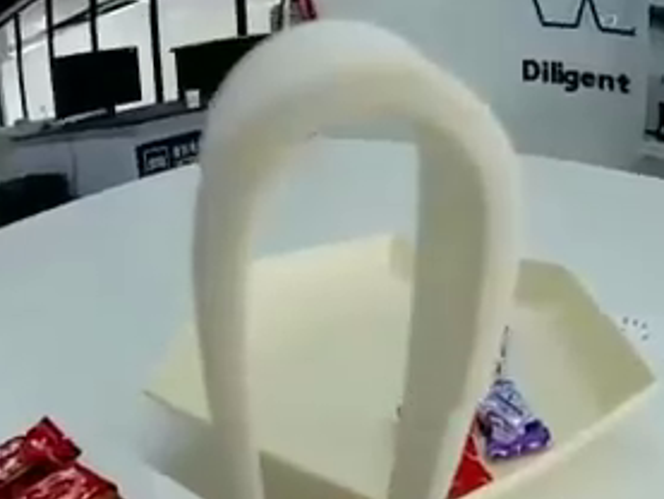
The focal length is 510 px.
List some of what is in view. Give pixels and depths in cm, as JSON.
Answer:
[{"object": "cream container", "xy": [583, 404], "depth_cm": 19.6}, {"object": "purple wrapper", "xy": [506, 421], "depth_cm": 17.7}]

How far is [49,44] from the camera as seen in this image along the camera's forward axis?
4.469 meters

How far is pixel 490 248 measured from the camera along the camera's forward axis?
0.172 ft

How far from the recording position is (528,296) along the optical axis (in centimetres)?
26.9

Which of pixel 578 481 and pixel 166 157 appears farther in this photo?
pixel 166 157

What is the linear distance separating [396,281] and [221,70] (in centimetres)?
318.5

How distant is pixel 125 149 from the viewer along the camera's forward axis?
193.8 centimetres

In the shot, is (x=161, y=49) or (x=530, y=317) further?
(x=161, y=49)

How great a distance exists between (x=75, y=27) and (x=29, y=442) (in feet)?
17.613

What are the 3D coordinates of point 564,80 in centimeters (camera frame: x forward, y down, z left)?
(201.7, -78.3, -103.4)

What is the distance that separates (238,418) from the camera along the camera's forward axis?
2.39 inches

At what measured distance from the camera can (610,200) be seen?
538 mm

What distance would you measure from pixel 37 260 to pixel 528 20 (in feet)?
7.370

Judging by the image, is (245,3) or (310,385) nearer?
(310,385)

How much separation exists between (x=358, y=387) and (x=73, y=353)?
0.173 metres

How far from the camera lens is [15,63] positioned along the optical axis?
4.661m

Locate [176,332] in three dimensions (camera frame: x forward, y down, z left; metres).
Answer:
(0.291, 0.049, 0.094)

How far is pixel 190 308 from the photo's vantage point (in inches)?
12.57
